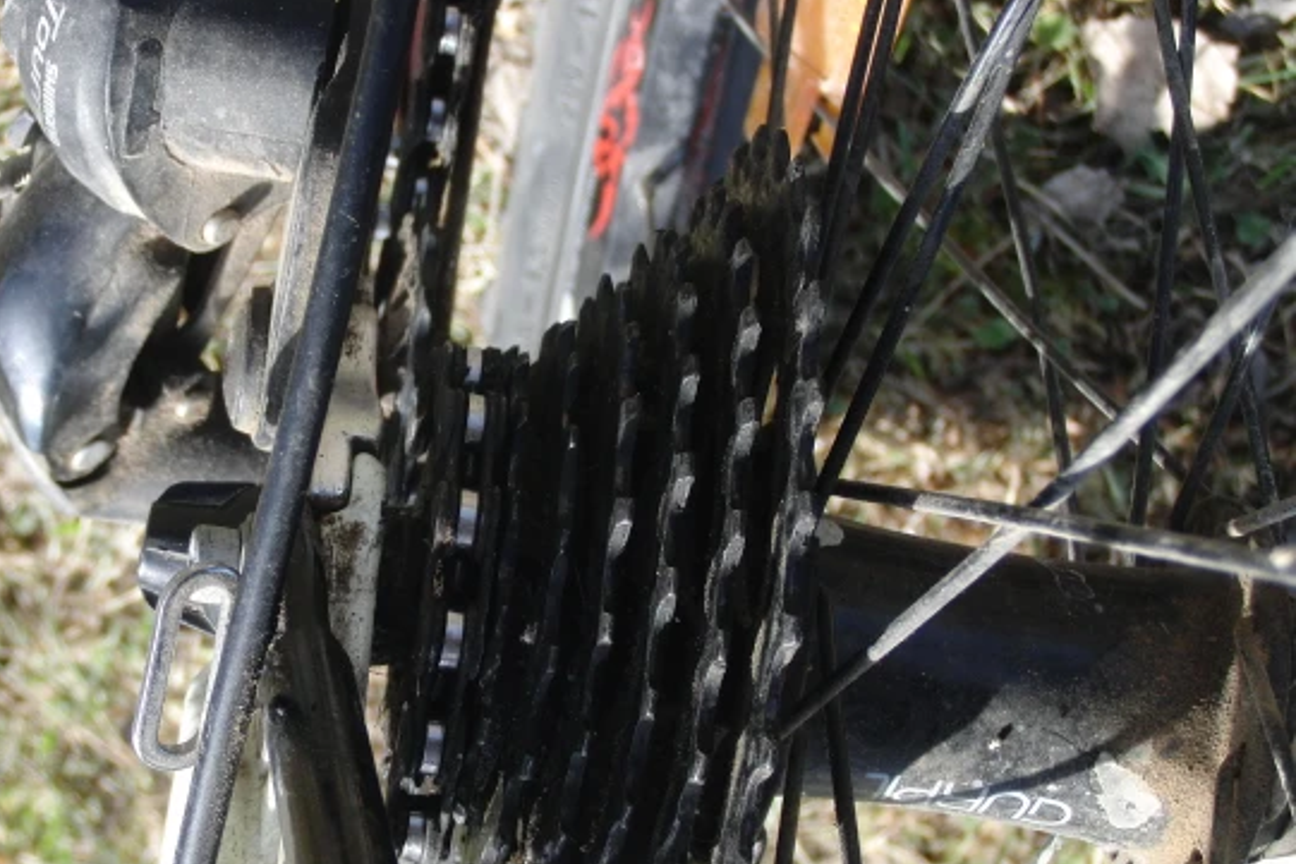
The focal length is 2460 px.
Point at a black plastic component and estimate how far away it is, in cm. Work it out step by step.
Position in the image: (1040, 690)
Opposite edges: (839, 647), (1256, 738)
Apparent size = sqrt((1256 - 839)^2 + (738 - 647)^2) = 427 px
Physical size: about 5.3 cm
Depth = focal length * physical size / apparent size = 2460 * 5.3 / 427 = 30.5 cm
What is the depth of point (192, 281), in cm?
38.0
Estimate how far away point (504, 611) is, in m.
0.291
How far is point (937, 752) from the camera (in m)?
0.304
